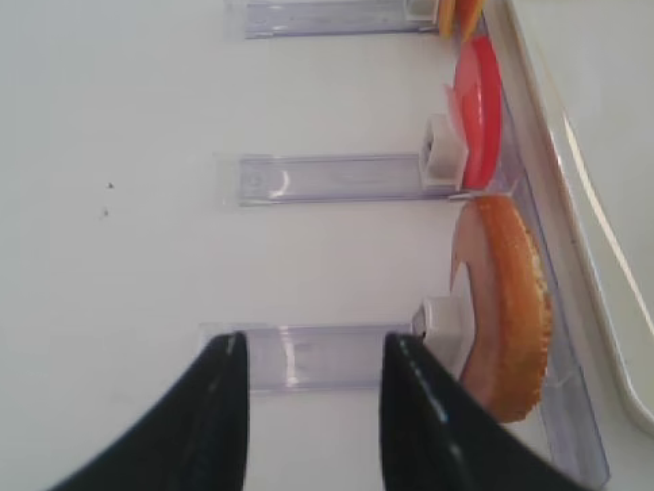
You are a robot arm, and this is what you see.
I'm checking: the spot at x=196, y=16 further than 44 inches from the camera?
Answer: no
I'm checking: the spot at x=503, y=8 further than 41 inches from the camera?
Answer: no
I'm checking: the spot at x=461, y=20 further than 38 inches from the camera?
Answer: no
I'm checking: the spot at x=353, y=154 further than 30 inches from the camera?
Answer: no
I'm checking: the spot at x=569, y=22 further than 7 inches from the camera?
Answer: yes
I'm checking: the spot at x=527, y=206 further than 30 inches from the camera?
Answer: no
